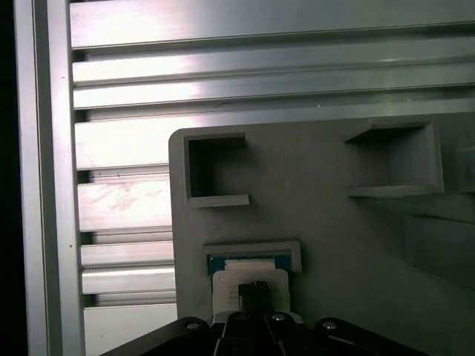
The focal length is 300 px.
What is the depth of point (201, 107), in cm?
19.0
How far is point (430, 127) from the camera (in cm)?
14.1
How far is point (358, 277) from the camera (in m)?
0.178
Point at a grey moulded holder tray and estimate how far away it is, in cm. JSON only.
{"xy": [395, 153], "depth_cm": 17.1}
